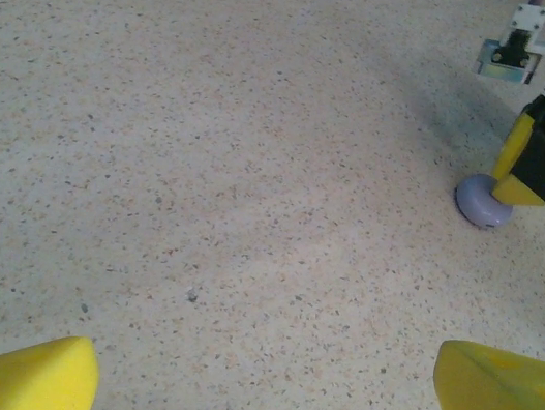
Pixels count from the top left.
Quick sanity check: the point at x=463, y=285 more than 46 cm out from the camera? no
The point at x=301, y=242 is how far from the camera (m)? The depth is 0.298 m.
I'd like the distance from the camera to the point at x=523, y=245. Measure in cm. About 36.0 cm.
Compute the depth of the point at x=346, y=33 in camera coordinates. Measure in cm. Somewhere near 42.6 cm.
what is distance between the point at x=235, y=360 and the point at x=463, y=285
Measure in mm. Approximately 193 mm.
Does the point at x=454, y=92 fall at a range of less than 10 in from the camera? no
